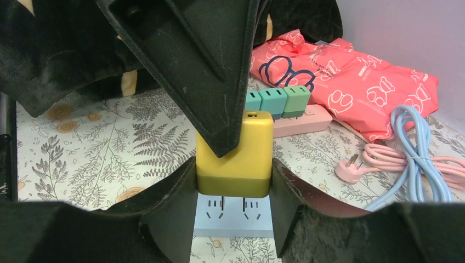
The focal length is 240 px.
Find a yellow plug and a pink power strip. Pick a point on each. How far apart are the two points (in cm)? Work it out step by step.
Yellow plug: pixel (233, 175), depth ≈ 12.4 cm
Pink power strip: pixel (313, 121), depth ≈ 39.3 cm
Difference in the image plane ≈ 13.8 cm
Depth difference = 39.3 - 12.4 = 26.9 cm
Total distance = √(difference in the image plane² + depth difference²) = √(13.8² + 26.9²) = 30.2 cm
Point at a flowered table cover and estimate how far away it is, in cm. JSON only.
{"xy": [91, 161], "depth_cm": 31.9}
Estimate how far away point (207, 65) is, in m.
0.107
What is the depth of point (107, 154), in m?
0.331
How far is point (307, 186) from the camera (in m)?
0.098
